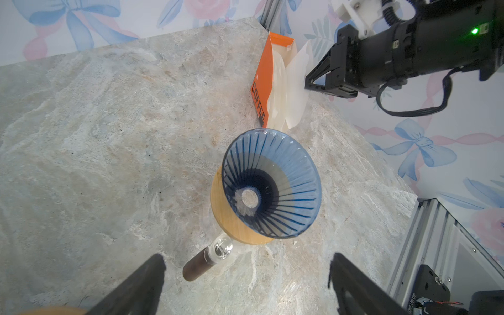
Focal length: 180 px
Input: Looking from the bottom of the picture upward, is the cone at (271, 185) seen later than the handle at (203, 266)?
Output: Yes.
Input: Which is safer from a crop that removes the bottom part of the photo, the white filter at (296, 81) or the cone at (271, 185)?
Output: The white filter.
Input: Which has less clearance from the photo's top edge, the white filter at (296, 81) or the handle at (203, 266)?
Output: The white filter.
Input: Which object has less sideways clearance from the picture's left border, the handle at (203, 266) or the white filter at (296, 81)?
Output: The handle.
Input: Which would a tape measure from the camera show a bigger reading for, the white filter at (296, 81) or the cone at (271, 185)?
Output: The white filter.
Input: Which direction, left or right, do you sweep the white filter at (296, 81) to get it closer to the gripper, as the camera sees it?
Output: Left.
